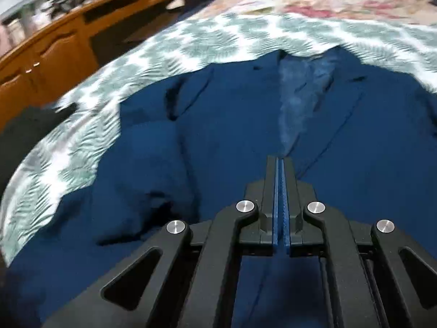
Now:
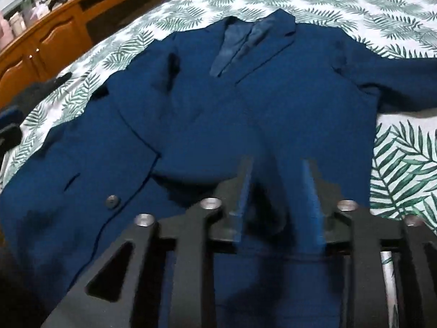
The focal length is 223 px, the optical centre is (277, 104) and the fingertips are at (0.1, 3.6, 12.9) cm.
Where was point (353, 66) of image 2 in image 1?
out of view
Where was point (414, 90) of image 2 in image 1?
out of view
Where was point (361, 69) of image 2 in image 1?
out of view
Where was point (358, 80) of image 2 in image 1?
out of view
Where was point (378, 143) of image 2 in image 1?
out of view
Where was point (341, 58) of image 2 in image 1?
[430, 117]
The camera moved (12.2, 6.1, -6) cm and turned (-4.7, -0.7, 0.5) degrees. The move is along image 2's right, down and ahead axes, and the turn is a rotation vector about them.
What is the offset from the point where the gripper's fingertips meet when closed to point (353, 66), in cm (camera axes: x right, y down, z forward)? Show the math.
Match in image 1: out of view, so can't triangulate
Depth ≈ 28.1 cm
Right of the camera ≈ 10.2 cm
Down from the camera ≈ -5.1 cm
From the fingertips = (right, down, depth) - fingertips = (10.2, -5.1, 28.1) - (0.1, 3.6, 12.9) = (10.1, -8.7, 15.2) cm
Would closing now pinch that exact spot? no
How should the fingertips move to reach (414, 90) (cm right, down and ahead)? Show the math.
Match in image 1: out of view, so can't triangulate
Depth ≈ 23.4 cm
Right of the camera ≈ 16.8 cm
Down from the camera ≈ -1.7 cm
From the fingertips = (right, down, depth) - fingertips = (16.8, -1.7, 23.4) - (0.1, 3.6, 12.9) = (16.7, -5.3, 10.5) cm
Would closing now pinch that exact spot? no
